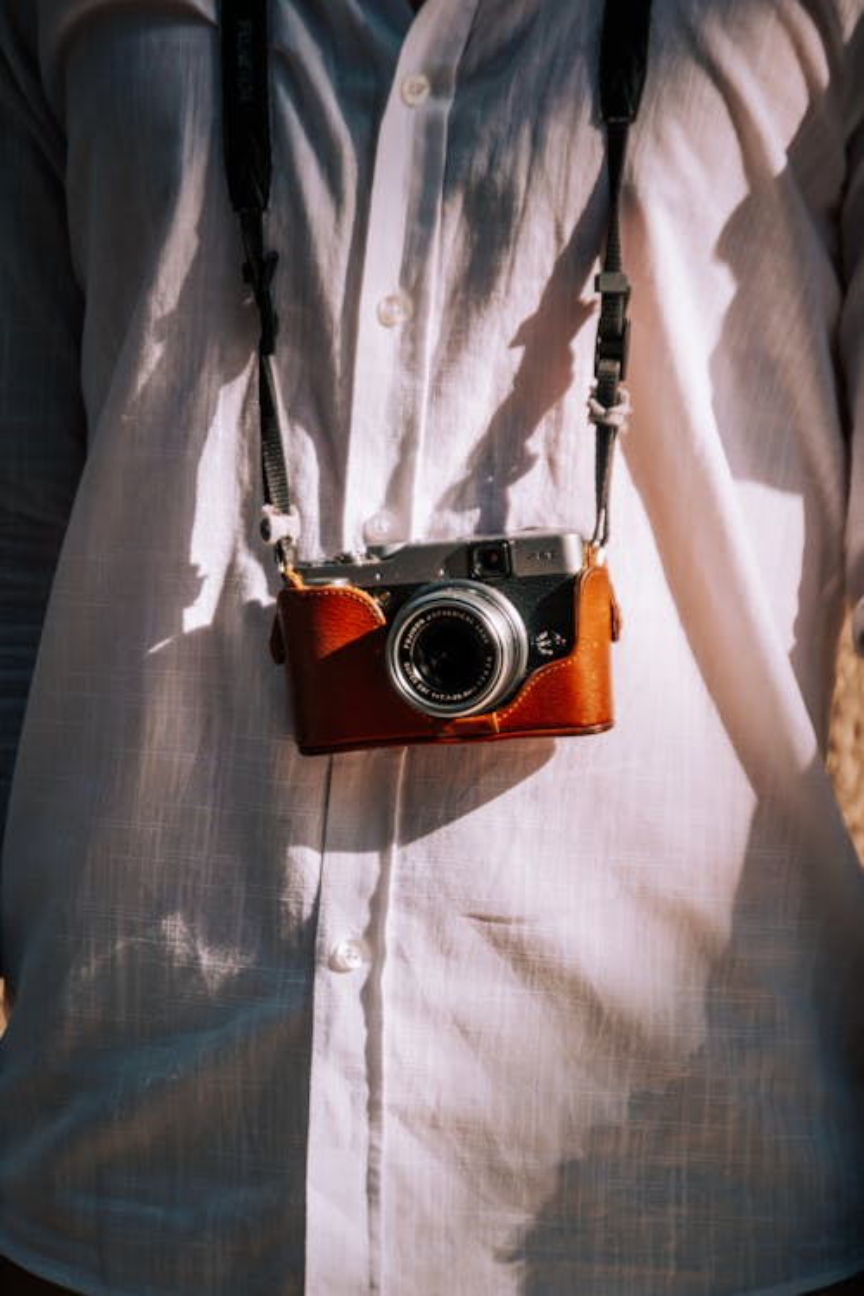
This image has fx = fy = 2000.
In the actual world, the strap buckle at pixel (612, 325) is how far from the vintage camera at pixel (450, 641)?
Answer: Around 13.9 centimeters.
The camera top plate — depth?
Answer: It's 77.5 centimeters away.
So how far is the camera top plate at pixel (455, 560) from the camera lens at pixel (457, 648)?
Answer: Approximately 3.5 centimeters.
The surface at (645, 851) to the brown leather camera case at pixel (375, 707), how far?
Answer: approx 12.1 centimeters
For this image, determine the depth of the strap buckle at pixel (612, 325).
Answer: Estimated at 78.0 centimeters.
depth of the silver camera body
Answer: Maybe 76.0 centimeters.
